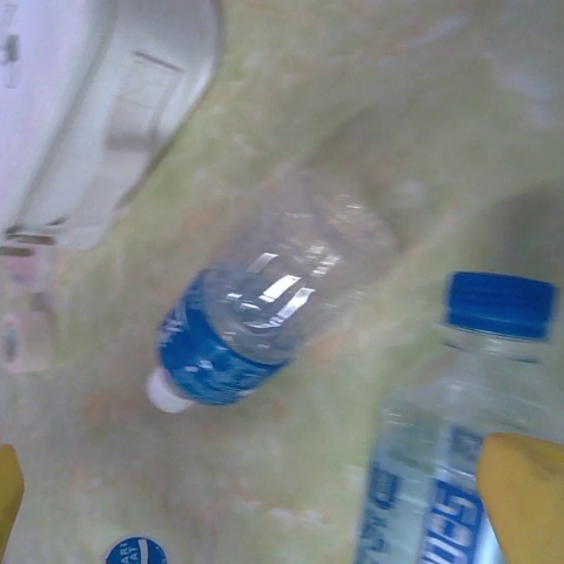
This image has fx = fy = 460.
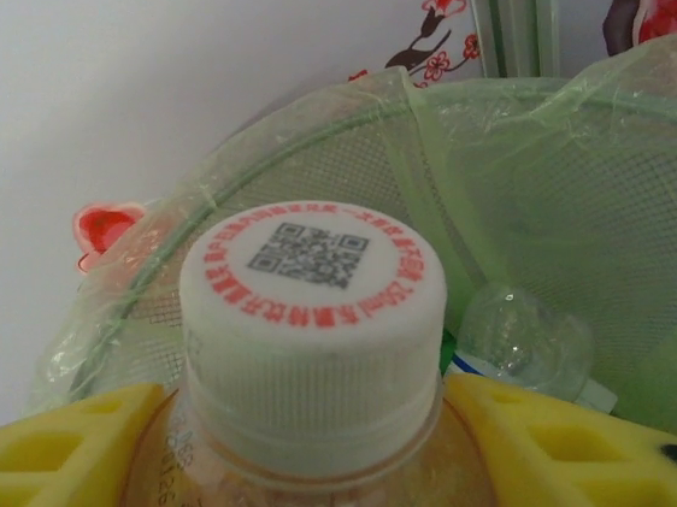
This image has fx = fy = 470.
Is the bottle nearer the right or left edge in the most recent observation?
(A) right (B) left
A

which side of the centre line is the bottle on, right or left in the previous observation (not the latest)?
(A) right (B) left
A

